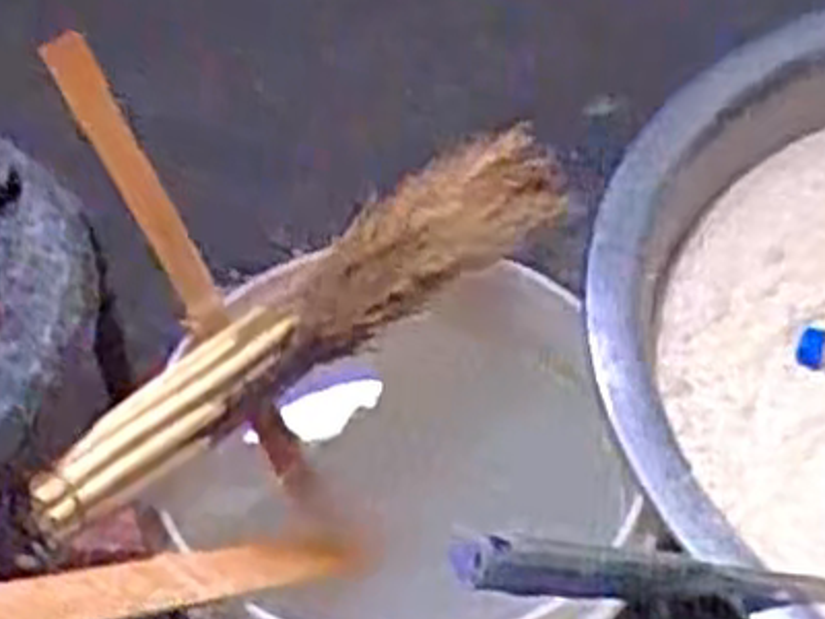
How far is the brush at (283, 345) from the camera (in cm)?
76.6
